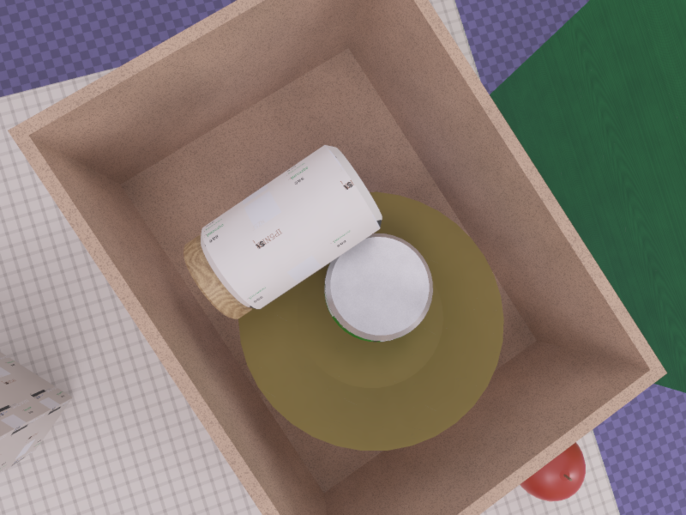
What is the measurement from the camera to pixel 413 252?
37.2 cm

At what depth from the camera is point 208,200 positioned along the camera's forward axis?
49.0 centimetres

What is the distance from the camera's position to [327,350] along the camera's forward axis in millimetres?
388

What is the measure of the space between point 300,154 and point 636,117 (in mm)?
549

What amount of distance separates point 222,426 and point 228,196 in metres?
0.250

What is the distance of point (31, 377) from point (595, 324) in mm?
518

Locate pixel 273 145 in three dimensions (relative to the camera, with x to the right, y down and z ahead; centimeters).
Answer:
(-7.4, -11.9, 49.9)

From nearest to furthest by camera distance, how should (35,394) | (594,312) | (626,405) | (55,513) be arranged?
(594,312), (35,394), (55,513), (626,405)

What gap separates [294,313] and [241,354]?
0.121 meters

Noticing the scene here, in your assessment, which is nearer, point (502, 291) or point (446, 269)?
point (446, 269)

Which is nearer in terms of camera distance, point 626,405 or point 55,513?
point 55,513

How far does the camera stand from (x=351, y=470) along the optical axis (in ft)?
1.617

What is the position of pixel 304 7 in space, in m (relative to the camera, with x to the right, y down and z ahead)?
(-0.031, -0.201, 0.378)

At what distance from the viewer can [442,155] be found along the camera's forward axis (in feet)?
1.509

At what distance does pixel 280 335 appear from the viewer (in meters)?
0.387

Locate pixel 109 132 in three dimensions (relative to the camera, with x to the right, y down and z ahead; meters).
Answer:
(-0.186, -0.099, 0.375)

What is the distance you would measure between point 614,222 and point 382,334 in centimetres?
67.0

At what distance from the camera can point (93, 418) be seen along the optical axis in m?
0.472

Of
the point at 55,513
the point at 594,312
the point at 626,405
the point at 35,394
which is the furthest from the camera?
the point at 626,405

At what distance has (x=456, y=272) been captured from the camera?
0.405 meters

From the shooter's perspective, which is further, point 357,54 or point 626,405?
point 626,405

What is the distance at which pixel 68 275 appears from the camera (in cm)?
47.6

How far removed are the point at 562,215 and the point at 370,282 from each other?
15.2 cm
